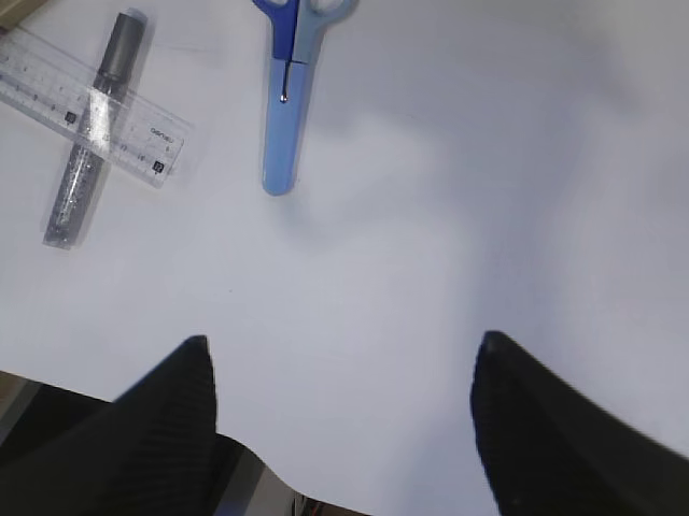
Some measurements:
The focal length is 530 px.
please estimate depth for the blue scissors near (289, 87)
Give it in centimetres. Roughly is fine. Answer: 27 centimetres
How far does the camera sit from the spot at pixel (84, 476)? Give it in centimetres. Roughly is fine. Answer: 7 centimetres
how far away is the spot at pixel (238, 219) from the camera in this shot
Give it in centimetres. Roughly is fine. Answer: 29 centimetres
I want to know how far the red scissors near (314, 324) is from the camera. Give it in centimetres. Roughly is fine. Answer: No red scissors in this image
